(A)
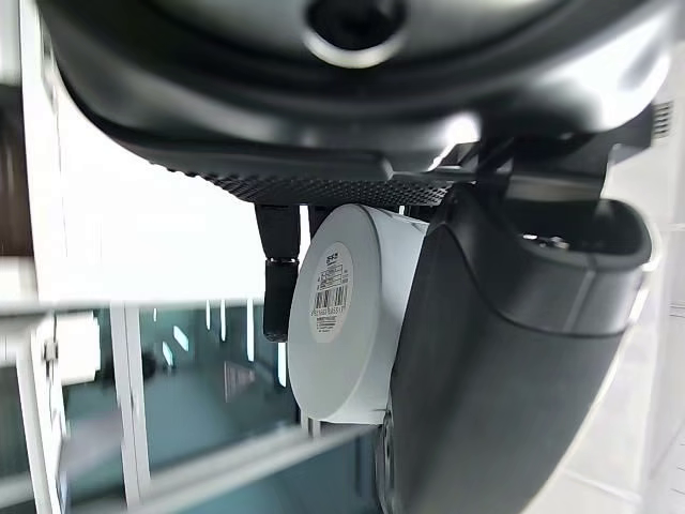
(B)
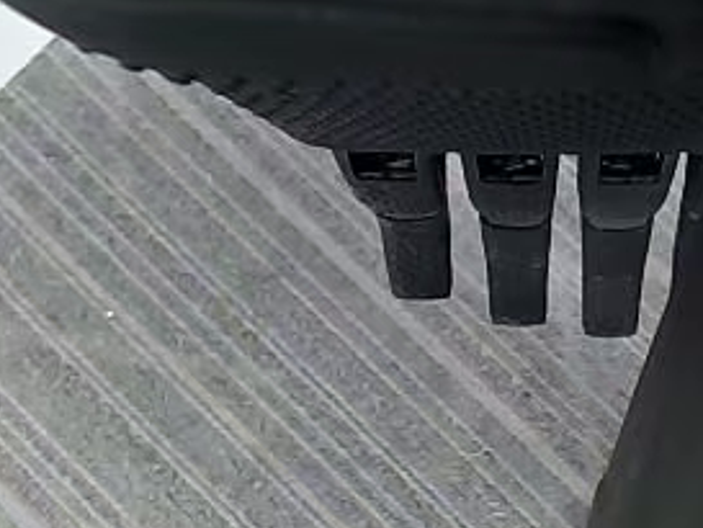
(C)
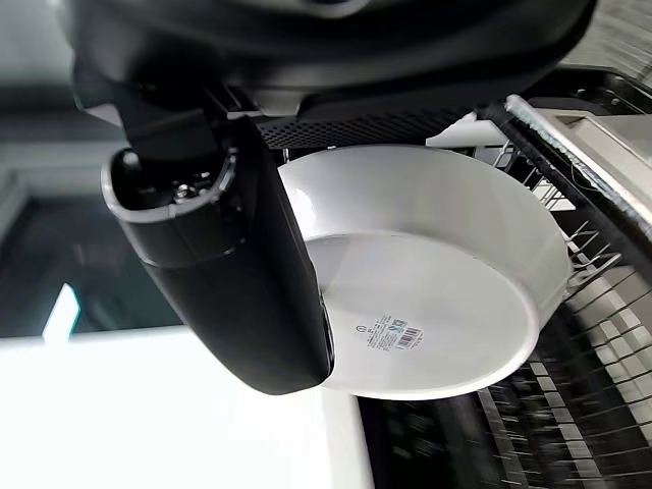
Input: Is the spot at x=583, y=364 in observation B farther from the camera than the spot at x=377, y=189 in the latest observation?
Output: yes
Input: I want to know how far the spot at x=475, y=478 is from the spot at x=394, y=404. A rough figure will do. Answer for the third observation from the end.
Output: 0.02m
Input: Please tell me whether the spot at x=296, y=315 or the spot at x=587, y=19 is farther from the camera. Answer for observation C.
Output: the spot at x=296, y=315
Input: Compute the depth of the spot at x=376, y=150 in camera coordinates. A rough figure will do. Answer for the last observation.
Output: 0.11m
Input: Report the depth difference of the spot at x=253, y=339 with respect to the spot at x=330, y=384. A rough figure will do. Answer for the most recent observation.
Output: -0.14m
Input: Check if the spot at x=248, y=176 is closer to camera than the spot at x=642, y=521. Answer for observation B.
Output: no
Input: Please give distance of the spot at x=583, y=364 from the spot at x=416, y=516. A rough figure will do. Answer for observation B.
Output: 0.16m
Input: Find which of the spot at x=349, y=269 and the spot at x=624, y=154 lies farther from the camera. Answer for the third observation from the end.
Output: the spot at x=349, y=269
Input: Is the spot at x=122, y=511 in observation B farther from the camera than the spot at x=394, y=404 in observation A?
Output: yes
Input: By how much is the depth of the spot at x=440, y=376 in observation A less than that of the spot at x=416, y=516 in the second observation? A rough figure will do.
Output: 0.51m
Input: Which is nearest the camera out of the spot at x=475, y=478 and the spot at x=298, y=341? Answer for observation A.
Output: the spot at x=475, y=478
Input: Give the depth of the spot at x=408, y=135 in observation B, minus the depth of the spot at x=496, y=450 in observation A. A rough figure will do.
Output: 0.03m
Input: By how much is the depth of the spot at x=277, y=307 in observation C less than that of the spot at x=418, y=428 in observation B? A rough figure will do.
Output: 0.52m
